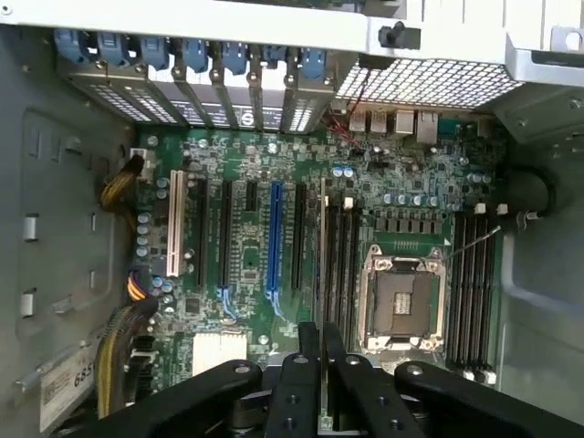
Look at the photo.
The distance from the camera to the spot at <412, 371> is 3.9 inches.
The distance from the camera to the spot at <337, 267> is 12.3 inches.
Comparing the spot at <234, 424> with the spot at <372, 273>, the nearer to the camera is the spot at <234, 424>.
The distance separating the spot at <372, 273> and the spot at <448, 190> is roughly 3.9 inches.
